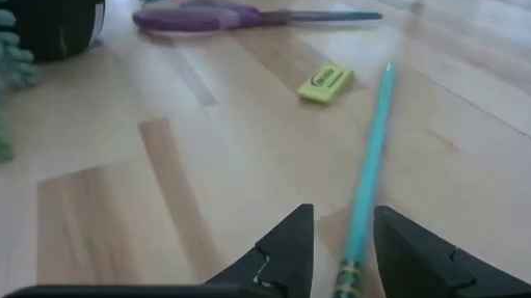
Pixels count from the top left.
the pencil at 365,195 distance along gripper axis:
1.2in.
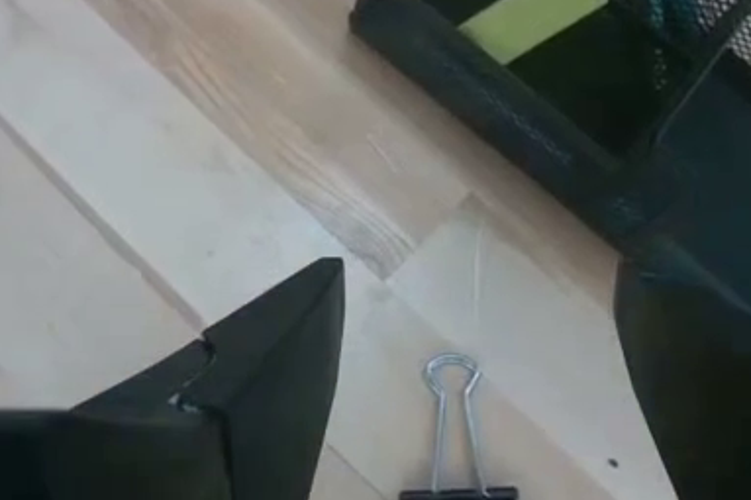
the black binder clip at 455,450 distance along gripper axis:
1.8in.
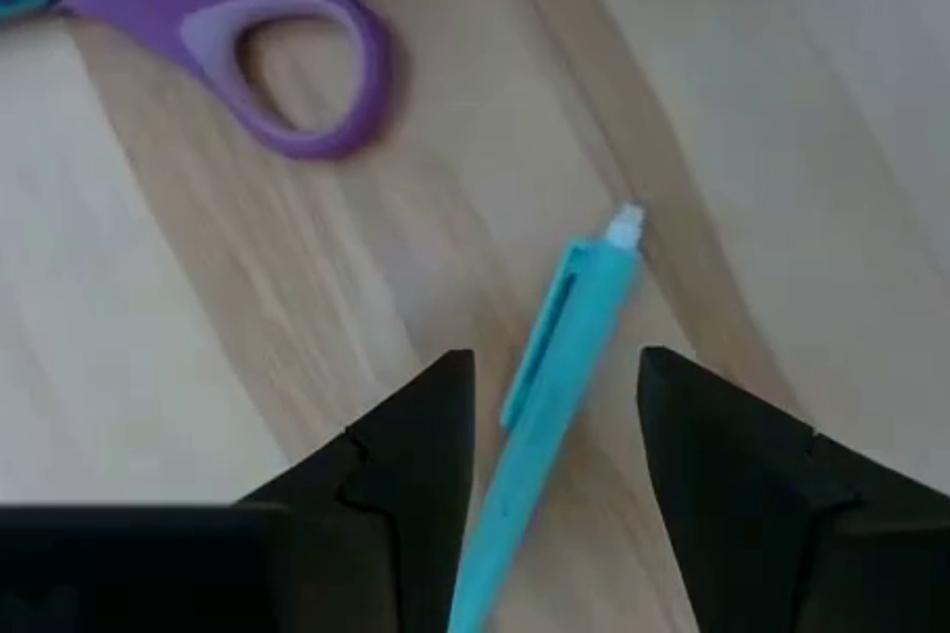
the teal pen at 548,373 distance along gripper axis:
0.6in.
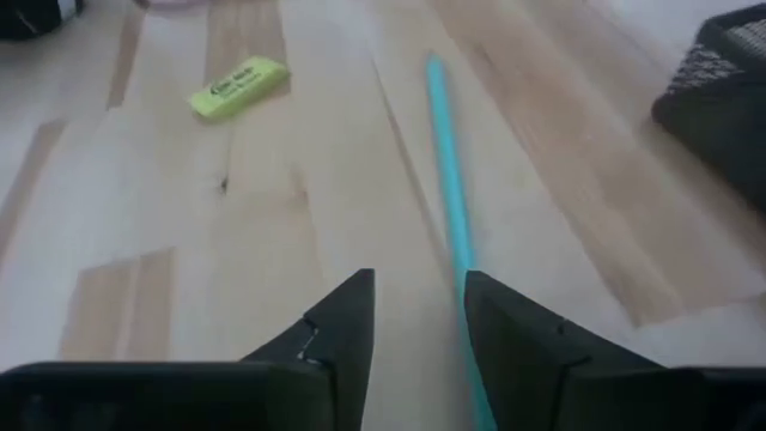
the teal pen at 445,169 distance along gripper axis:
2.1in.
